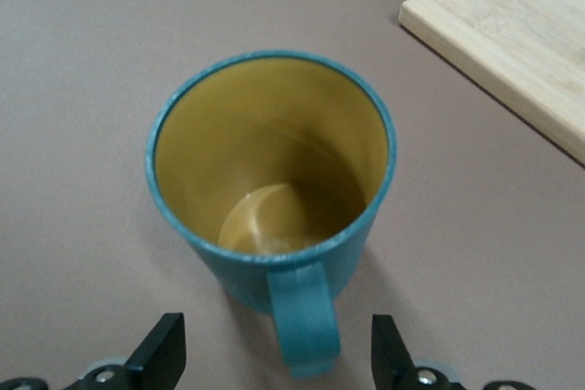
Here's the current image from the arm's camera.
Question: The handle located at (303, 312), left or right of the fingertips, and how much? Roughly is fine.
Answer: 1 centimetre right

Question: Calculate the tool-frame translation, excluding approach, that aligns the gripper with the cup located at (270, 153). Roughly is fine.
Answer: Left 1 centimetre and up 8 centimetres

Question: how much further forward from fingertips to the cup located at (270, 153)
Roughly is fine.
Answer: 6 centimetres

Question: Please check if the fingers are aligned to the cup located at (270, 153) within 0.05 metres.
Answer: No

